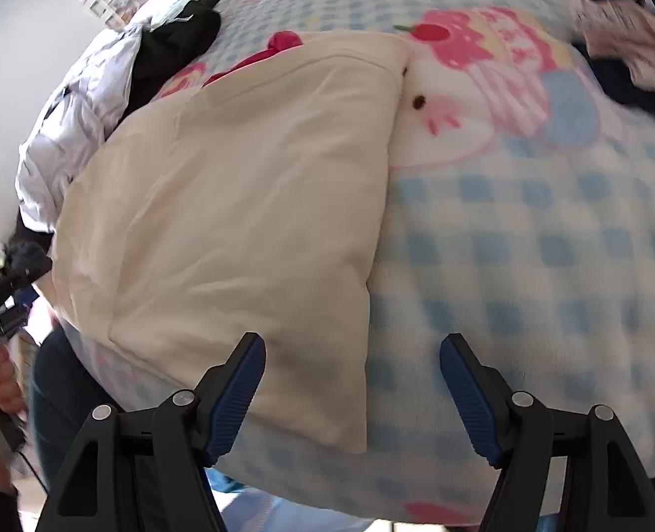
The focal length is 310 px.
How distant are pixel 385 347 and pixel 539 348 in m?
0.065

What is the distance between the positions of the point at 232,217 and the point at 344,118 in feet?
0.250

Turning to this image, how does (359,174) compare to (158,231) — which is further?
(158,231)

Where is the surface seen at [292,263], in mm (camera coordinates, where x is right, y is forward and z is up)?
(-15, 127, 1)

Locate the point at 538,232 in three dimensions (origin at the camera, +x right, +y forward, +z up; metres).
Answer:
(0.090, 0.108, 0.014)

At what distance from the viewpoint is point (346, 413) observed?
117mm

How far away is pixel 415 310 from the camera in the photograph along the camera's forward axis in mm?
122

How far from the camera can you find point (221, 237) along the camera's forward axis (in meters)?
0.150

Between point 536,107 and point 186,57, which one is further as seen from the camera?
point 186,57

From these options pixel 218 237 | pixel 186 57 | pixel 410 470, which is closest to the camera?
pixel 410 470

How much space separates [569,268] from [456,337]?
5.9cm

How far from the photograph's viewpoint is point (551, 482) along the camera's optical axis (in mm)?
77

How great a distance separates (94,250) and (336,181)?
0.832ft

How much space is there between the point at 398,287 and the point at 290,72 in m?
0.146

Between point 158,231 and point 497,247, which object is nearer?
point 497,247

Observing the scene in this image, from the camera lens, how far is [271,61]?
0.540 feet

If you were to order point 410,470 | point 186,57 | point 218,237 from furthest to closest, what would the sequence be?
point 186,57, point 218,237, point 410,470

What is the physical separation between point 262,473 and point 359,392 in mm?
87

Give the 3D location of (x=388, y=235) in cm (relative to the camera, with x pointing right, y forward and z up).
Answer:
(2.8, 13.8, 1.4)

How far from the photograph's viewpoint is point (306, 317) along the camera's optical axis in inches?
4.79

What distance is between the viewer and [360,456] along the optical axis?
118mm

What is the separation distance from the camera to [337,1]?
9.85 inches

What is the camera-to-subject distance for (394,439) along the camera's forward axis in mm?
113
